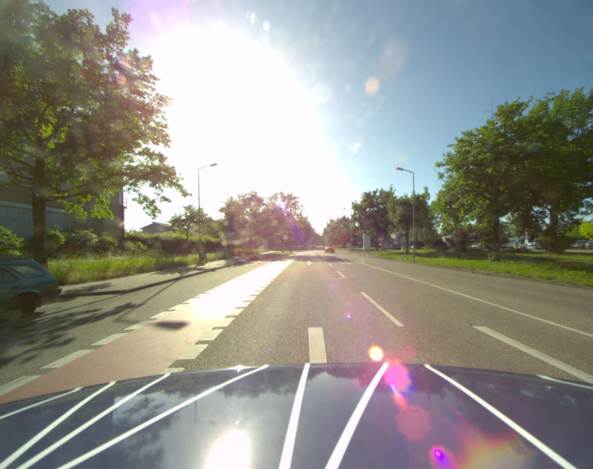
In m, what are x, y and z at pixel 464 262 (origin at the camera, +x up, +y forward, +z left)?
(-2.07, 16.35, -12.34)

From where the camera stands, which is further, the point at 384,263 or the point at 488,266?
the point at 384,263

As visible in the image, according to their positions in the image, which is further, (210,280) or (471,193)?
(471,193)

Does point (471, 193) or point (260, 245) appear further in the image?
point (260, 245)

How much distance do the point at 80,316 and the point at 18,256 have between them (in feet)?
30.8

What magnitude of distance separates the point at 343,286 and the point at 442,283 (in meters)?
4.45

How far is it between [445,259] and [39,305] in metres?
23.7

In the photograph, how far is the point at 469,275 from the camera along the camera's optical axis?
40.7 feet

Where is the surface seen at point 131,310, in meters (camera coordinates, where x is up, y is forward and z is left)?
(-2.18, 6.80, 4.68)

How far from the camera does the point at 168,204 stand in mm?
14482

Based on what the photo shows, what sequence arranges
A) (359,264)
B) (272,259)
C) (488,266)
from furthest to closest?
(272,259)
(359,264)
(488,266)

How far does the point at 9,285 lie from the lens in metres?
5.71

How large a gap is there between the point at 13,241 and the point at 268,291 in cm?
1272

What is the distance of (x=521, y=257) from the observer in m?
19.3

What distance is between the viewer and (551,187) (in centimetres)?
1167

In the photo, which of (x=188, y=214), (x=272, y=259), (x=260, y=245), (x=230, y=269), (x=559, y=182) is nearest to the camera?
(x=559, y=182)

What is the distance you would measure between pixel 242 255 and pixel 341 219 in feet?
151

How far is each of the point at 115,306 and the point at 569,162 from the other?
2130 centimetres

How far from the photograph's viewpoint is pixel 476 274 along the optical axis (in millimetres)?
12470

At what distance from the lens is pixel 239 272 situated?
15.1 meters

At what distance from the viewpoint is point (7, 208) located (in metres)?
16.8

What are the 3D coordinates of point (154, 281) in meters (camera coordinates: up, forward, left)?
(-2.28, 11.30, 6.67)

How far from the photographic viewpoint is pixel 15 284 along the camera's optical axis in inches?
225
